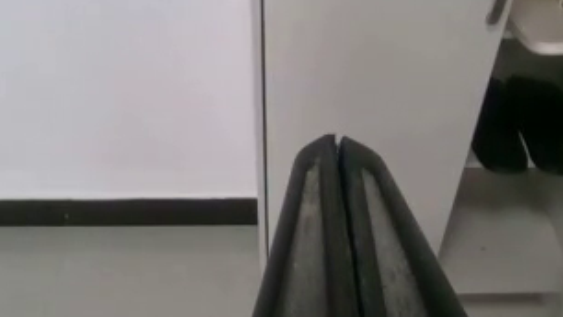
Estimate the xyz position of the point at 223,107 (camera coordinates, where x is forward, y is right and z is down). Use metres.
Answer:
(1.055, -0.101, -0.088)

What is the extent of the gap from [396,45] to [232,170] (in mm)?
580

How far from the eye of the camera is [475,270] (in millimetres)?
1008

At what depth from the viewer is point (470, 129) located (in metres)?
0.722

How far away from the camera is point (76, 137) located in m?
1.091

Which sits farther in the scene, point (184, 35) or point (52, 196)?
point (52, 196)

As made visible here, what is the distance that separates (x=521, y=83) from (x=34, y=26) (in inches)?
30.61

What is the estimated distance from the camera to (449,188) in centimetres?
78.6

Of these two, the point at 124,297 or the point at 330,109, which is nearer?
the point at 330,109

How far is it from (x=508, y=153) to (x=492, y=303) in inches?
13.67

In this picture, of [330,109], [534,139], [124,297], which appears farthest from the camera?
[124,297]

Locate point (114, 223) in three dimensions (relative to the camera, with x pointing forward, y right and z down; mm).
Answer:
(1232, -340, 133)

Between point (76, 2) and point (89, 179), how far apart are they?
37.1 cm

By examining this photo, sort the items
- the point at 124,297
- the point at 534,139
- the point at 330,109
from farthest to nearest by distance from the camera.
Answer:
the point at 124,297
the point at 534,139
the point at 330,109

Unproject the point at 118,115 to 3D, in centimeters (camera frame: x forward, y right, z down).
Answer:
(106.2, -28.5, -7.5)

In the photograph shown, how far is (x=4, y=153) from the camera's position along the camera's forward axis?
1.114 m

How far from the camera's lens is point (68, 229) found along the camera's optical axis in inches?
48.43

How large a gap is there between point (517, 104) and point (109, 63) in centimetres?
65.6

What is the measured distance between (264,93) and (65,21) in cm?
44.1

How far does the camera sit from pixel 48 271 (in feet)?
3.793

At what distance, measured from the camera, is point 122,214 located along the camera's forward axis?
3.985 feet

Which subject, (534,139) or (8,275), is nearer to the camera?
(534,139)

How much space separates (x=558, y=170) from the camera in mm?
864
